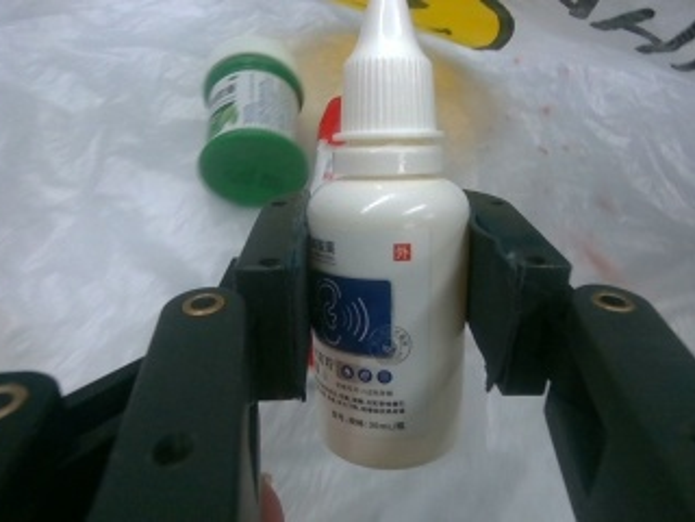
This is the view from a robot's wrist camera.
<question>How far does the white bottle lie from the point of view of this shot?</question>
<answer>8.5 cm.</answer>
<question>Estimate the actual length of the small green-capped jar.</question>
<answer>6.5 cm.</answer>
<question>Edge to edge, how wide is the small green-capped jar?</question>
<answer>3.1 cm.</answer>
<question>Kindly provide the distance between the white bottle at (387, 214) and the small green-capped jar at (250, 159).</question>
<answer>9.7 cm.</answer>
